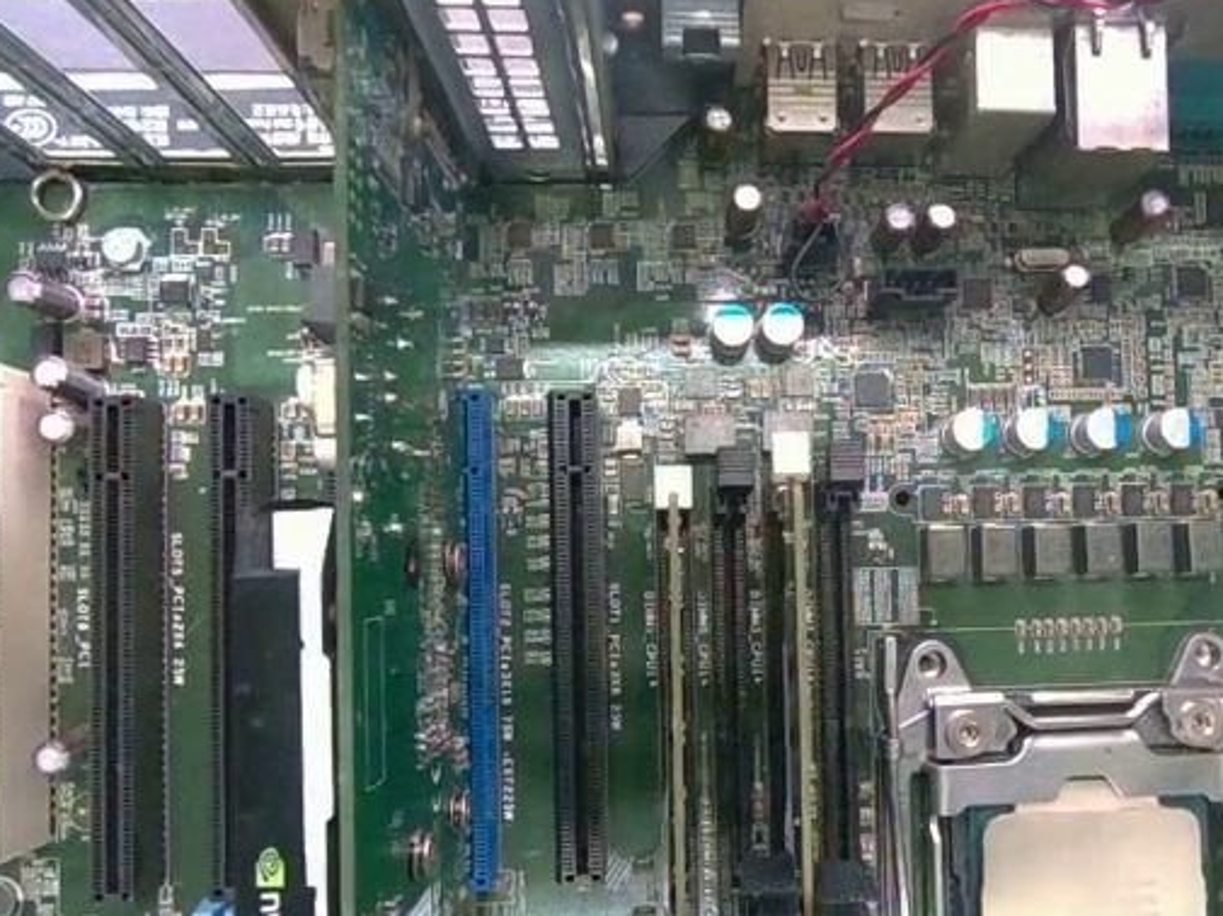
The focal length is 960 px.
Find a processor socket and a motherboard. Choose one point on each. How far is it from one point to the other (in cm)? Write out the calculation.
Processor socket: at (1088, 854), depth ≈ 18.1 cm
Motherboard: at (601, 296), depth ≈ 18.6 cm
Gap in the image plane ≈ 14.1 cm
Depth gap = 18.6 - 18.1 = 0.5 cm
Straight-line distance = √(gap in the image plane² + depth gap²) = √(14.1² + 0.5²) = 14.1 cm
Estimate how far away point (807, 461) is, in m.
0.170
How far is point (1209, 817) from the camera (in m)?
0.185
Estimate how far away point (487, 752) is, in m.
0.177
